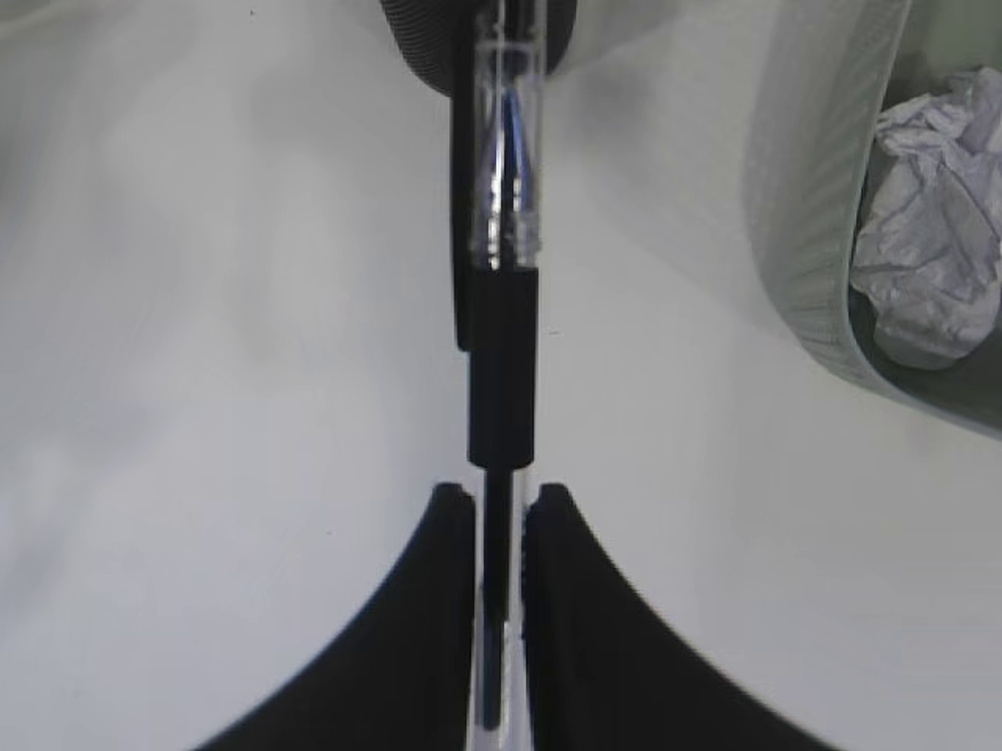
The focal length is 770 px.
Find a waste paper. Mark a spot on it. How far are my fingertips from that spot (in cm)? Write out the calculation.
Where the fingertips would meet: pixel (496, 507), depth ≈ 12.1 cm
Waste paper: pixel (940, 219), depth ≈ 28.1 cm
Ahead = object depth - fingertip depth = 28.1 - 12.1 = 16.0 cm
Right of the fingertips ≈ 15.9 cm
Down from the fingertips ≈ -7.1 cm
Distance = √(ahead² + right² + down²) = √(16.0² + 15.9² + (-7.1)²) = 23.6 cm
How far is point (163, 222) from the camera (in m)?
0.338
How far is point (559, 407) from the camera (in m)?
0.329
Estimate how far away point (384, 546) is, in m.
0.332
